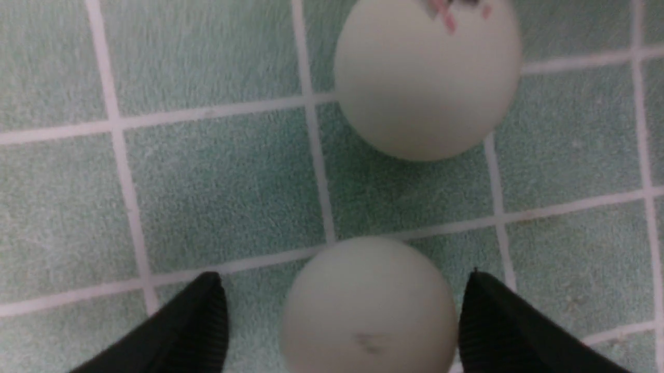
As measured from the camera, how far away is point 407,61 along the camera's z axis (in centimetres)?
9.3

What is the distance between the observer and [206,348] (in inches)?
4.01

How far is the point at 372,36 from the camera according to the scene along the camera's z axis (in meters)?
0.095

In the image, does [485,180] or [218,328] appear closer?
[218,328]

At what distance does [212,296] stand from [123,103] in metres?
0.052

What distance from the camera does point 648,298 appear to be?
14.1 cm

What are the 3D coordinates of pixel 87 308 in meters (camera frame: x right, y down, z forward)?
(-0.061, 0.029, 0.116)

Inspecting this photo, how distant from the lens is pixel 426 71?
0.093 m

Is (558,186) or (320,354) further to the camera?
(558,186)

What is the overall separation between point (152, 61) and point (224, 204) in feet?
0.129

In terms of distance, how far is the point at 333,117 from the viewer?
4.84 inches

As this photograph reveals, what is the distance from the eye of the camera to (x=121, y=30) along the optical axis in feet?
0.373

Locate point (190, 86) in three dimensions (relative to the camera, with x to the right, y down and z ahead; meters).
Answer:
(-0.036, -0.026, 0.117)

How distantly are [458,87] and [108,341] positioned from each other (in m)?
0.103

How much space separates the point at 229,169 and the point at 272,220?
1.7 centimetres

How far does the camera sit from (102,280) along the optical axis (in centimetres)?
11.6

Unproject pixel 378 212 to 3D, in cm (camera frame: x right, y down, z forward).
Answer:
(1.2, 0.5, 12.6)

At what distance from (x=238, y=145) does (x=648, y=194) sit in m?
0.120

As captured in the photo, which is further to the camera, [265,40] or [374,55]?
[265,40]

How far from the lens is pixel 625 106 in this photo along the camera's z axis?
13.7 centimetres

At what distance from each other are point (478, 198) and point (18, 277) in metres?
0.119
